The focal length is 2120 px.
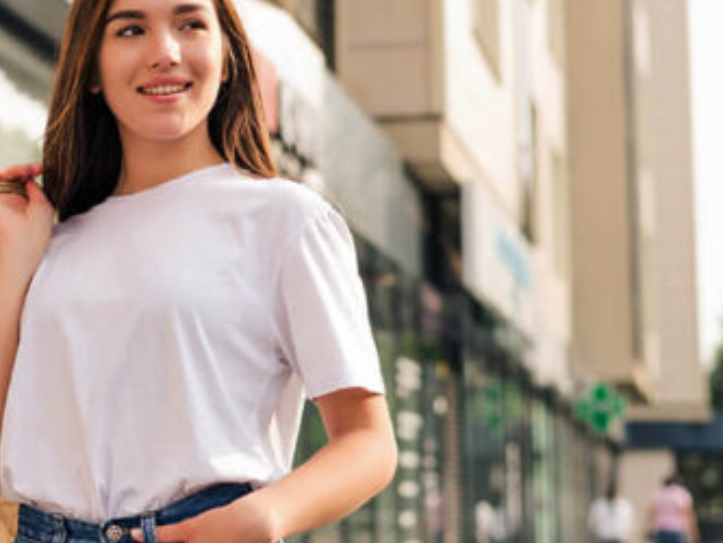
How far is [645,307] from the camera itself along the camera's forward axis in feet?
153

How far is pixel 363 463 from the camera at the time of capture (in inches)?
99.1

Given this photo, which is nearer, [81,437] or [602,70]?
[81,437]

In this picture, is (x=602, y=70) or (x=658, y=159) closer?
(x=602, y=70)

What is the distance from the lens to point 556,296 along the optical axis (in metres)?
30.9

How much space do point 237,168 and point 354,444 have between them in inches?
16.9

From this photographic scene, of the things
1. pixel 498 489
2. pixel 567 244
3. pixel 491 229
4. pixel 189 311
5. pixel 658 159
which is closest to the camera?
pixel 189 311

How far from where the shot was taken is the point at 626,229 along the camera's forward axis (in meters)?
40.8

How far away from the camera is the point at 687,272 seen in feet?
201

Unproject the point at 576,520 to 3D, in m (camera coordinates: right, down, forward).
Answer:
(4.06, 4.71, 40.63)

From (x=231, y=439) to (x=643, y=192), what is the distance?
45009 millimetres

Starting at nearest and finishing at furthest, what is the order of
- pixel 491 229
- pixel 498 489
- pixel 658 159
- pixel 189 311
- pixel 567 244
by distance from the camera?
pixel 189 311 < pixel 491 229 < pixel 498 489 < pixel 567 244 < pixel 658 159

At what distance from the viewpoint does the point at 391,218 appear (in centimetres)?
1585

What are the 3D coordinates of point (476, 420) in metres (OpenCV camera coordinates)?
(1.24, 1.60, 23.04)

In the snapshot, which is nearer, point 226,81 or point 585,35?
point 226,81

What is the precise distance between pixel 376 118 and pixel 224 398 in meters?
14.0

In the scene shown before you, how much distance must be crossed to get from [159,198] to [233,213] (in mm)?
113

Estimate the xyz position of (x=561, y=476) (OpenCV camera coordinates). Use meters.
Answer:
(3.45, 3.55, 37.04)

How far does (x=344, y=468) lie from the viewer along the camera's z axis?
2.48 metres

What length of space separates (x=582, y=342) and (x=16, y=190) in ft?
127

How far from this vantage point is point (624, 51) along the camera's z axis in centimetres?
4166

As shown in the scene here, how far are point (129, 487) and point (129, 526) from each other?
5cm

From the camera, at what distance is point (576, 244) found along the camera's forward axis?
134 feet
